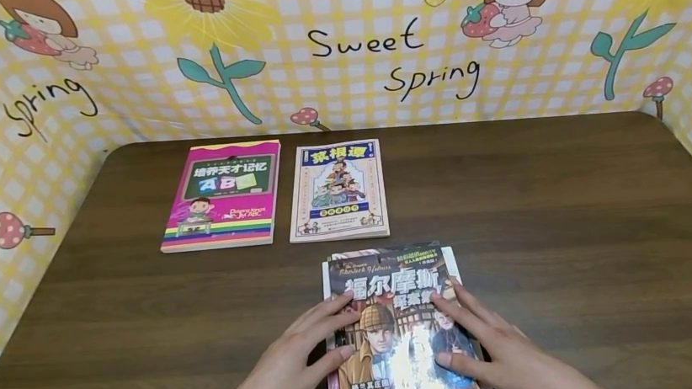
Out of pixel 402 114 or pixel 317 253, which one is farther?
pixel 402 114

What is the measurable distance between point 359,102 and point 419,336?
0.417 meters

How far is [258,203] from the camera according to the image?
0.642 metres

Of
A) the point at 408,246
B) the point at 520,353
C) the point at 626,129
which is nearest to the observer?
the point at 520,353

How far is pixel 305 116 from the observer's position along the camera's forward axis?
0.716 m

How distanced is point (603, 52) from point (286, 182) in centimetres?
55.6

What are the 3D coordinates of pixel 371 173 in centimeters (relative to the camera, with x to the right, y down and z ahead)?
(4.1, -3.9, 65.8)

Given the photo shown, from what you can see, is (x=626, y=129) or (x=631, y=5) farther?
(x=626, y=129)

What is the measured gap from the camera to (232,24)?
0.546 meters

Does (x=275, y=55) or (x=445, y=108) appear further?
(x=445, y=108)

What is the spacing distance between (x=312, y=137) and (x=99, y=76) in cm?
34.1

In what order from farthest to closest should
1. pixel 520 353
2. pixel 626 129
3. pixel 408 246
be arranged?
pixel 626 129 → pixel 408 246 → pixel 520 353

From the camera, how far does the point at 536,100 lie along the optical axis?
2.303ft

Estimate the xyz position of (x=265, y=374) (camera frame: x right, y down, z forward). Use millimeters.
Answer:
(-74, 185, 398)

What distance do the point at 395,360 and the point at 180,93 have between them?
1.745 feet

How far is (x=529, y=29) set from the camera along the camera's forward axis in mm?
573

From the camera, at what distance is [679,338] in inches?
18.55

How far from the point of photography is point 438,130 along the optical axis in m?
0.759

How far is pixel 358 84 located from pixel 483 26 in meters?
0.209

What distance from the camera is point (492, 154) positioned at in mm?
696

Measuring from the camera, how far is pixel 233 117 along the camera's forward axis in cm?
71.3

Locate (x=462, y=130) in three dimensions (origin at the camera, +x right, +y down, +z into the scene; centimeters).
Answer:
(22.0, -13.4, 75.6)

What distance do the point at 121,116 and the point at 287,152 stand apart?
28.6cm
